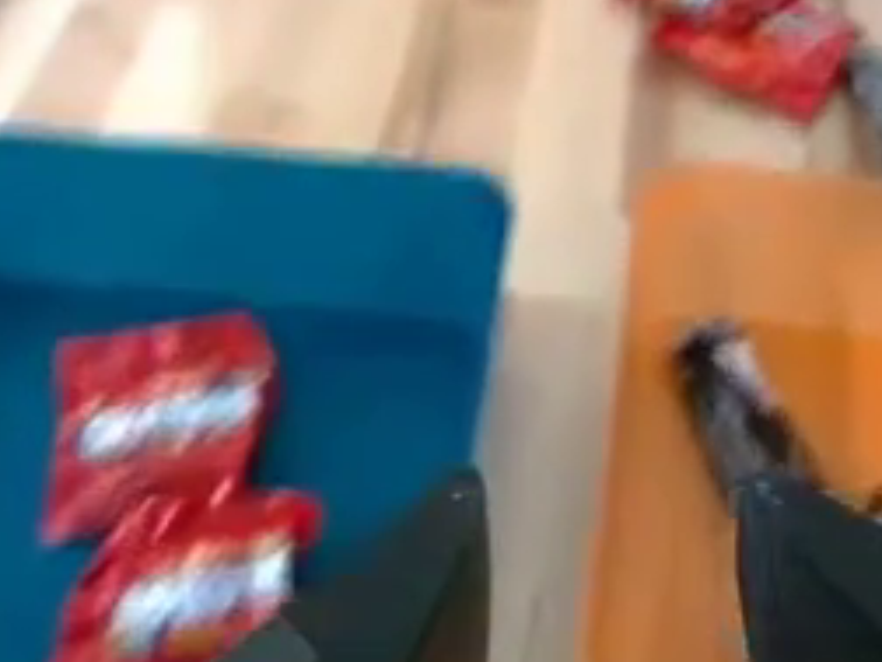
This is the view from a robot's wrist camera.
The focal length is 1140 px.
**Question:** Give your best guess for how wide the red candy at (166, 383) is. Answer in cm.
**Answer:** ~7 cm

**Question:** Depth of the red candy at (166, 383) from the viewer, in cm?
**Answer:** ~38 cm

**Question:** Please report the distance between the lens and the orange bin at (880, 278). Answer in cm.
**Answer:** ~39 cm

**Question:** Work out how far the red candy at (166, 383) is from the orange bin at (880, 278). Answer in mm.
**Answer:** ~246 mm

